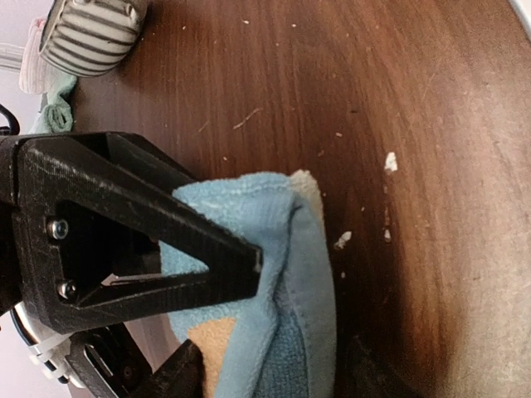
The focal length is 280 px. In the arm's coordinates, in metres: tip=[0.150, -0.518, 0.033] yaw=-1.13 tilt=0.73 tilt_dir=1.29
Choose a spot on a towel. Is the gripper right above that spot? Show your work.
Towel: at (266, 344)
Spot straight below the gripper: (275, 352)
Offset right in the image: about 0.010 m (measured parallel to the ground, though from here the point appears left of the landing spot)
Offset up in the image: about 0.014 m
Image right, in the arm's axes = (cos(yaw), sin(yaw)) = (cos(-1.13), sin(-1.13)) = (0.427, -0.904)
Image up, in the arm's axes = (-sin(yaw), cos(yaw)) = (0.904, 0.427)
Move = offset right * image right + offset up * image up = 0.010 * (0.427, -0.904) + 0.014 * (0.904, 0.427) = (0.017, -0.003) m
New position = tip + move = (0.150, -0.518) + (0.017, -0.003) = (0.167, -0.521) m
Length of the move = sqrt(0.017^2 + (-0.003)^2) = 0.017 m
Lined up (within 0.02 m)? 0.017 < 0.02, so yes
